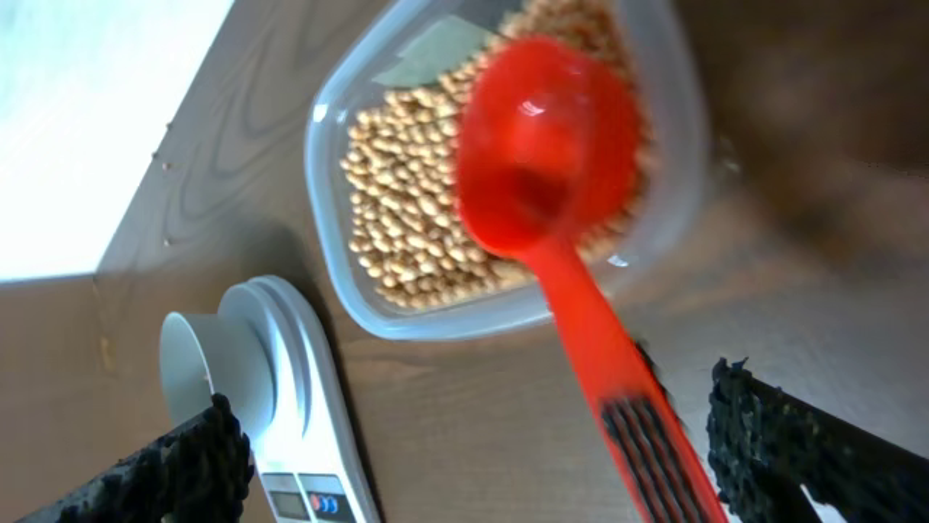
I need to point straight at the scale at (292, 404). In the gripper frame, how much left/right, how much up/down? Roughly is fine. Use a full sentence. Aligning the claw with the scale at (292, 404) in the gripper's own frame takes 12 cm to the left and 16 cm down.
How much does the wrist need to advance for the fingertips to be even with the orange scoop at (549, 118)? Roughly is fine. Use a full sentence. Ignoring sideways offset, the orange scoop is ahead of the fingertips along the gripper's axis by 8 cm.
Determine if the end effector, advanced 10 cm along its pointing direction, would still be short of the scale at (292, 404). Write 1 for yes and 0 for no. 1
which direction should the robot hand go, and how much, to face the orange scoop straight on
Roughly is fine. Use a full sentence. For the TCP to aim directly at the orange scoop, the required in-plane correction is 3 cm to the right and 5 cm up.
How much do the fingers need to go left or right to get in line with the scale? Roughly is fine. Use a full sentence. With respect to the gripper tips, the lateral displacement of the scale is 12 cm to the left.
